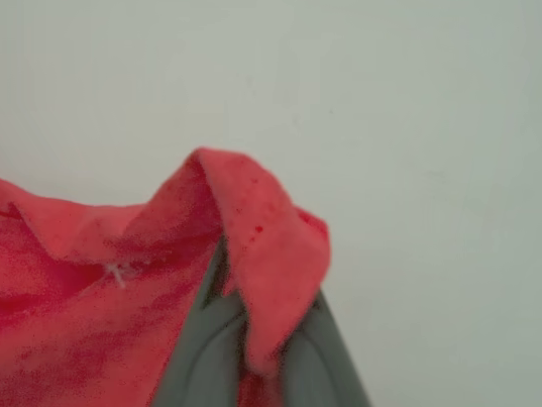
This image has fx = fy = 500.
Relative to the camera, pixel (x=486, y=380) sits at a depth of 13.6in.
Pixel (x=361, y=130) appears at a camera distance of 12.9in.
The distance between the lens and pixel (x=274, y=101) is 13.0in.
Pixel (x=403, y=54) lies at roughly 12.4in from the camera.
Pixel (x=398, y=98) lies at a distance from pixel (x=126, y=14) of about 7.4in.
